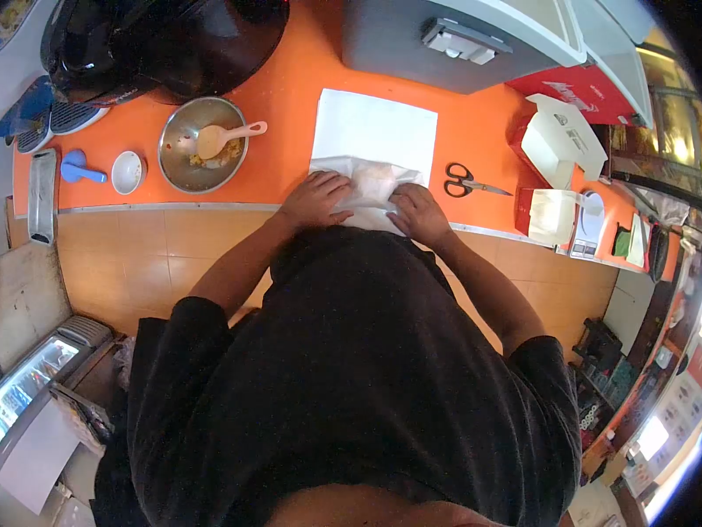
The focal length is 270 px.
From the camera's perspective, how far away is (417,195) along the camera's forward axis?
0.50 meters

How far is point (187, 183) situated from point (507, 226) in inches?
28.77

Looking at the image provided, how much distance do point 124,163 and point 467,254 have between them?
759 millimetres

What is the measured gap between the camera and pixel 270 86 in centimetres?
45.2

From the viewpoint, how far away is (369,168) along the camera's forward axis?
1.591 ft

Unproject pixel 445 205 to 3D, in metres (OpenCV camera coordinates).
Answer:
(0.209, -0.126, 0.559)

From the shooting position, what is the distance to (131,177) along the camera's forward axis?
44.0 centimetres

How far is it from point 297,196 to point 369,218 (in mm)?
153

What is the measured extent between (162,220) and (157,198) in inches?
38.44

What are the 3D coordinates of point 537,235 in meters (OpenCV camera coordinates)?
(0.472, -0.073, 0.556)

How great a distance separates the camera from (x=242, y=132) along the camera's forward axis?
0.41 m

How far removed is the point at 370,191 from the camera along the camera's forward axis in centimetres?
48.9

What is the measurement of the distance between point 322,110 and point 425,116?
21.7 cm

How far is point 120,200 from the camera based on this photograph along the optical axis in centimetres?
47.4

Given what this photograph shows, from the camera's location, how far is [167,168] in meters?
0.42

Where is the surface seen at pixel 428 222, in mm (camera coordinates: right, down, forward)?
(147, -76, 492)

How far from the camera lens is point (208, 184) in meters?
0.47
